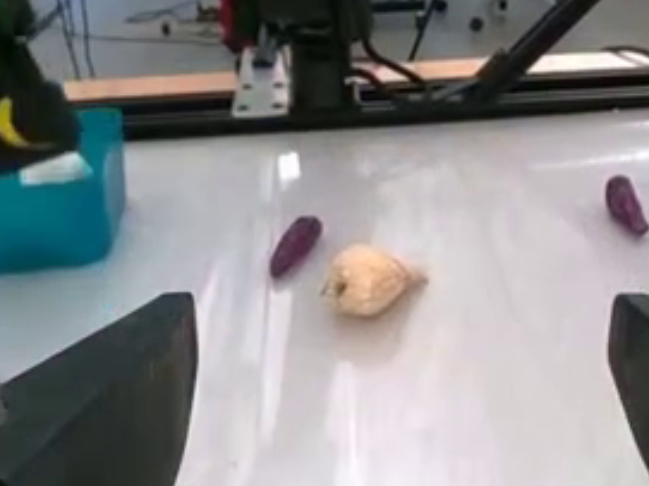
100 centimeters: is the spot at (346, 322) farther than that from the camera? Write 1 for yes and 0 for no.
0

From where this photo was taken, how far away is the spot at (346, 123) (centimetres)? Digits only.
70.2

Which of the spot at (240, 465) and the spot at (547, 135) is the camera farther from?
spot at (547, 135)

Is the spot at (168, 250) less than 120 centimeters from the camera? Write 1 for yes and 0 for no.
1

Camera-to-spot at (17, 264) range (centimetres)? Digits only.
52.1

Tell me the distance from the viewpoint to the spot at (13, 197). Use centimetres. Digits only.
49.2

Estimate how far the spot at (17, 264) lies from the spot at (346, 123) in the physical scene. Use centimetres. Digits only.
31.3

